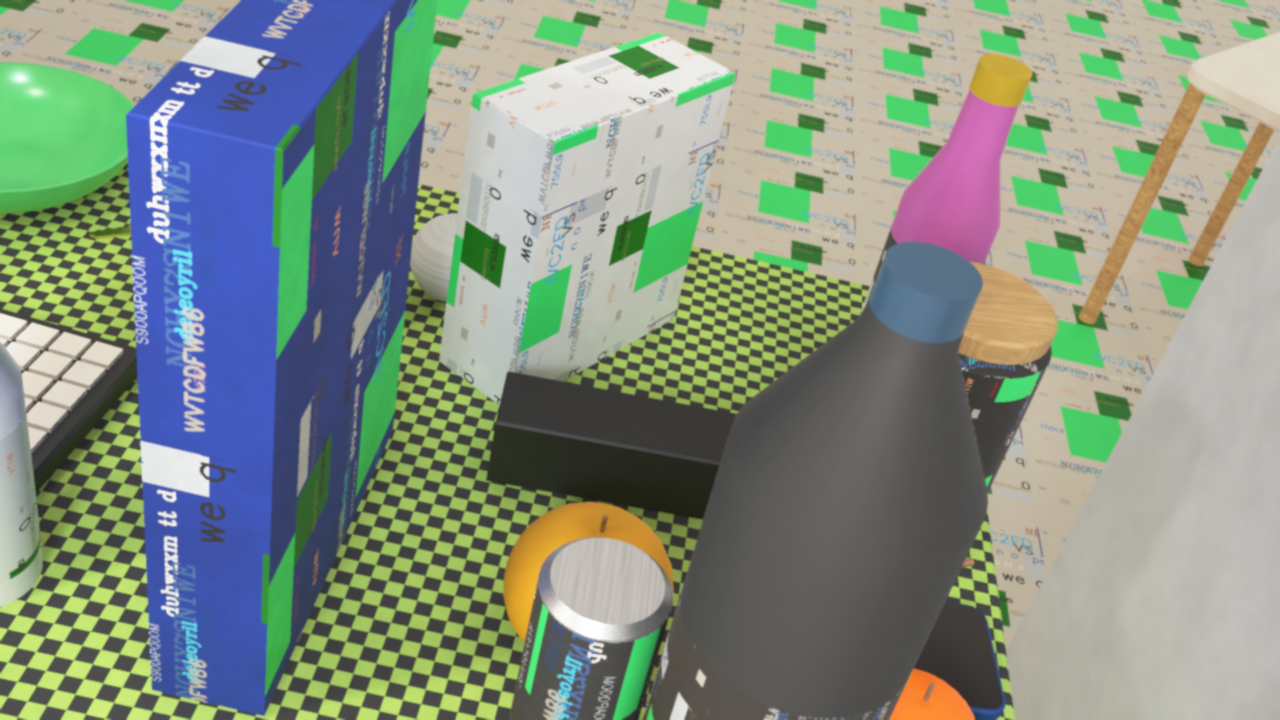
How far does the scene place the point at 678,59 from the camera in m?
0.793

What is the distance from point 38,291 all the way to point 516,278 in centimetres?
29.4

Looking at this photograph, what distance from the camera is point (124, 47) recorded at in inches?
93.21

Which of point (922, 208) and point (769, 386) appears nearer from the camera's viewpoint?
point (769, 386)

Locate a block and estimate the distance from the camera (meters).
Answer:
(607, 445), 0.725 meters

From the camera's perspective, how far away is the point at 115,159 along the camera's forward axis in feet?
2.940

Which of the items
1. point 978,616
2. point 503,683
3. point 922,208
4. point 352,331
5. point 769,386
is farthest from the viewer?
point 922,208

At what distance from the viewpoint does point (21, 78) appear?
3.042ft

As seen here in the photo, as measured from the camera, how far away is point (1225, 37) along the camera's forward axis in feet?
11.468

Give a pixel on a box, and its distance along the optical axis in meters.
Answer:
(579, 209), 0.739 meters

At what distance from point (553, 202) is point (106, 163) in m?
0.362

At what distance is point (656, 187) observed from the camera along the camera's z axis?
792mm

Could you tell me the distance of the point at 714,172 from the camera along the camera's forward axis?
2.413 m

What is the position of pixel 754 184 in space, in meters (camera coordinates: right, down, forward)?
(0.204, -0.312, 2.406)

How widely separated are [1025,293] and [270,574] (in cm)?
44.0

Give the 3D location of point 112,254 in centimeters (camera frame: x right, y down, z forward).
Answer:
(-32.9, -6.6, 84.4)

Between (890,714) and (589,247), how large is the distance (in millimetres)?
360

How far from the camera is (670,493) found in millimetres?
743

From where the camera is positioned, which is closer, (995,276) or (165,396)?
(165,396)
